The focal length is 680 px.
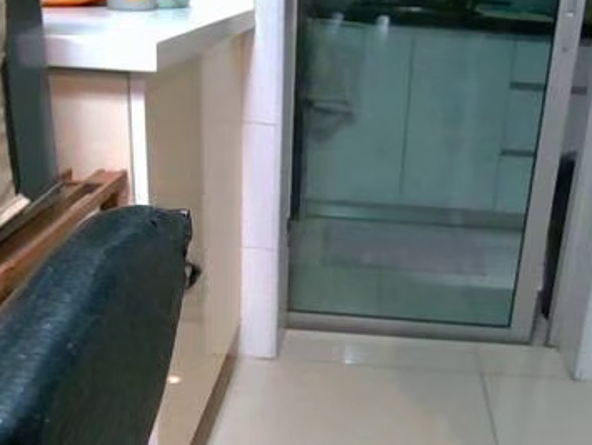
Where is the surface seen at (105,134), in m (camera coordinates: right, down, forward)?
(-0.227, -0.108, 0.826)

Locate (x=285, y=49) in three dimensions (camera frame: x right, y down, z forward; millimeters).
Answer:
(-20, -316, 1208)

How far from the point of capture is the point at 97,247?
0.080m

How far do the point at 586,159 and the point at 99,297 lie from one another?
1391mm

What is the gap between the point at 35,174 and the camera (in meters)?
0.672

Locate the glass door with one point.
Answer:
(421,69)

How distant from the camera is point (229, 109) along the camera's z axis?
1133 mm

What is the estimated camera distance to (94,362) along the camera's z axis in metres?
0.071

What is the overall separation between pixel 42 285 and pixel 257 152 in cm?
119.7

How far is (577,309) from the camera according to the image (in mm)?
1363

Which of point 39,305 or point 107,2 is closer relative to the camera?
point 39,305

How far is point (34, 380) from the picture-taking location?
64 millimetres

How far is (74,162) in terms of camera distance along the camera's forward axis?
0.838 m

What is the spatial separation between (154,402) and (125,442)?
0.037 feet

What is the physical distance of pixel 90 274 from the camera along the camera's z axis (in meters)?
0.075

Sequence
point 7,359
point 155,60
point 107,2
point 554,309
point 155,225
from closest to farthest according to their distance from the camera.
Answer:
point 7,359 → point 155,225 → point 155,60 → point 107,2 → point 554,309

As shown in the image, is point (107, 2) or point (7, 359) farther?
point (107, 2)

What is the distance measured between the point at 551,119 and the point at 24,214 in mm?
1051
